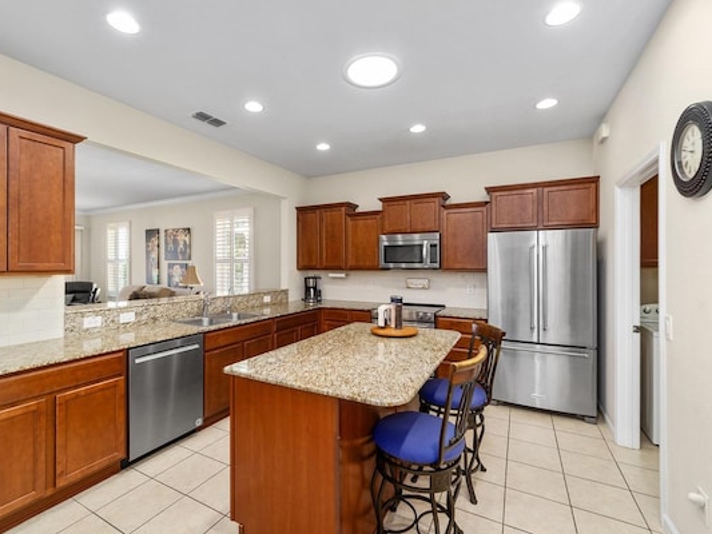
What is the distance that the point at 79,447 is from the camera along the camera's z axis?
2137 millimetres

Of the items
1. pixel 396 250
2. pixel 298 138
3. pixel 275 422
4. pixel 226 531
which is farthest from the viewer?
pixel 396 250

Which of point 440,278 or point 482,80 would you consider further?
point 440,278

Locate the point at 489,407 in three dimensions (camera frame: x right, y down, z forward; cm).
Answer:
(138, 146, 370)

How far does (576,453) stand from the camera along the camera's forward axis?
2.78 metres

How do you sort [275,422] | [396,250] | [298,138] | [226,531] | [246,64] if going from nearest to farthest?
[275,422]
[226,531]
[246,64]
[298,138]
[396,250]

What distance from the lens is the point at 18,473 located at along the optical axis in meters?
1.88

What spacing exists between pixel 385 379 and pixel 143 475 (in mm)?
2043

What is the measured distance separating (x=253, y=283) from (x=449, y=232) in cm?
360

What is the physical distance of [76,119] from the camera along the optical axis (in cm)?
258

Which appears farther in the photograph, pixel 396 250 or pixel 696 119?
pixel 396 250

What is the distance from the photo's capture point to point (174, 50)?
220 centimetres

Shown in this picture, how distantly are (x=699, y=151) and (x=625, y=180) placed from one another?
1.18 meters

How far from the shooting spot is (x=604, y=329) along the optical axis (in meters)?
3.29

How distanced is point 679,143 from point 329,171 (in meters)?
4.02

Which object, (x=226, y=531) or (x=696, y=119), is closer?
(x=696, y=119)

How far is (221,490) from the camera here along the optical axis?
225cm

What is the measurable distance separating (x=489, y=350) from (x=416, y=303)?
7.72ft

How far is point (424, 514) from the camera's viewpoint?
1.91 m

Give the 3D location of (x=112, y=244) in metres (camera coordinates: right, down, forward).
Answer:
(-5.88, -0.54, 8.26)

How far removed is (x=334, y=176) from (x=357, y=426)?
4273mm

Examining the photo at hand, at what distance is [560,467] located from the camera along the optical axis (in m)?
2.57

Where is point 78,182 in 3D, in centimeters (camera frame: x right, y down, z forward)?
(-463, -142, 566)
